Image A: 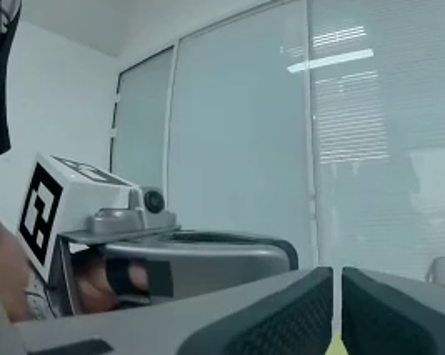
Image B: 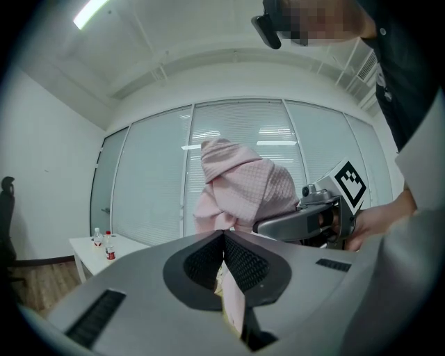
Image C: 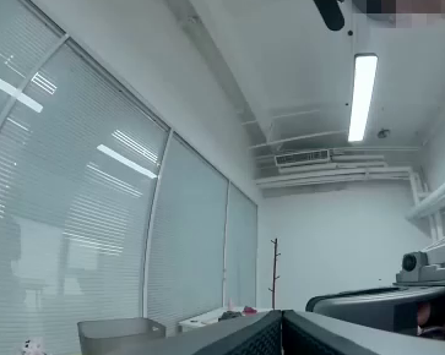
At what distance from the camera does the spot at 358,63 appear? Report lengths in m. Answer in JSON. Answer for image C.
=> {"estimate_m": 1.26}
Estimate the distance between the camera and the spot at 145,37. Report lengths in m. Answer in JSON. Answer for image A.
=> {"estimate_m": 2.27}
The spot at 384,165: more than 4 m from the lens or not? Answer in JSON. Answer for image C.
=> {"estimate": false}
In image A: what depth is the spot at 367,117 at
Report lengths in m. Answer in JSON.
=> {"estimate_m": 0.99}
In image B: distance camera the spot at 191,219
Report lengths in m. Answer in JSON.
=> {"estimate_m": 0.85}
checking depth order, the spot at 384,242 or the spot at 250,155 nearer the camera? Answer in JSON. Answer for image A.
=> {"estimate": "spot at 384,242"}
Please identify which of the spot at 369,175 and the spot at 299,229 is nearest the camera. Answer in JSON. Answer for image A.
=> {"estimate": "spot at 369,175"}
